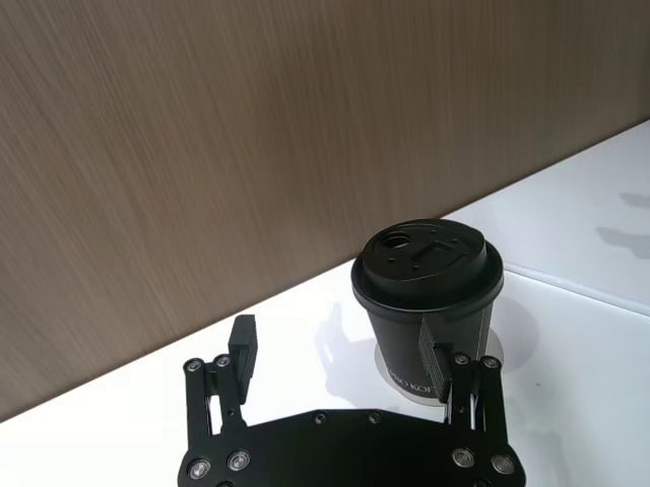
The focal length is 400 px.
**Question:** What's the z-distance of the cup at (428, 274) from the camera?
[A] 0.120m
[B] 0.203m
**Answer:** [B]

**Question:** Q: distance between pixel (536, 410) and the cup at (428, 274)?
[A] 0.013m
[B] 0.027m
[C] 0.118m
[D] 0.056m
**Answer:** [C]

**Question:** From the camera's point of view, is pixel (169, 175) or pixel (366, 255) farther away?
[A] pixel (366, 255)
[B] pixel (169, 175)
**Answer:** [B]

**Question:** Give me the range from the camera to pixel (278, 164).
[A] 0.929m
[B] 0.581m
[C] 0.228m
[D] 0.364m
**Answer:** [D]

